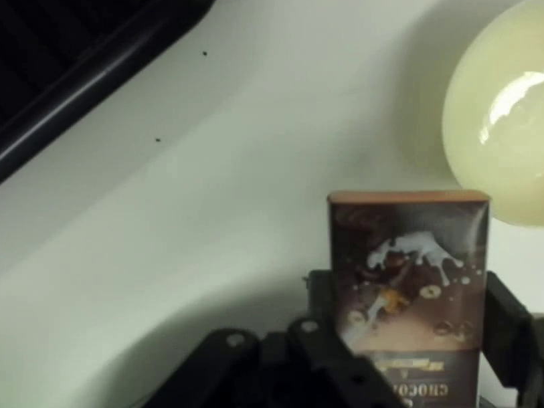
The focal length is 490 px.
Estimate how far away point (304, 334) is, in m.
0.12
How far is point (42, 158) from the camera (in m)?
0.21
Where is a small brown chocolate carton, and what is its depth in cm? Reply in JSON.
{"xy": [412, 283], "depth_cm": 14.7}
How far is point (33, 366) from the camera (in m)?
0.24
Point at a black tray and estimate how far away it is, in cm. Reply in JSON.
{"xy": [31, 116], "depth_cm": 17.8}
